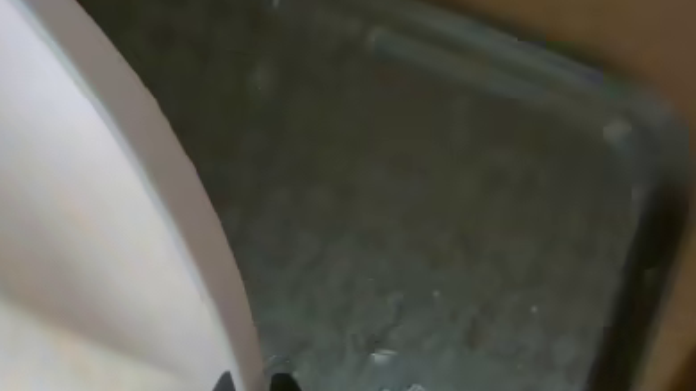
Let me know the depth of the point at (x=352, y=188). Approx. 25.2 cm.
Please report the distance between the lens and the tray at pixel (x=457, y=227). Approx. 26.7 cm.
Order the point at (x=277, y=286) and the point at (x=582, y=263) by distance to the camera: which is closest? The point at (x=277, y=286).
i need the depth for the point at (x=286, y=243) Approx. 24.5 cm.
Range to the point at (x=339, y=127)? Approx. 25.0 cm.
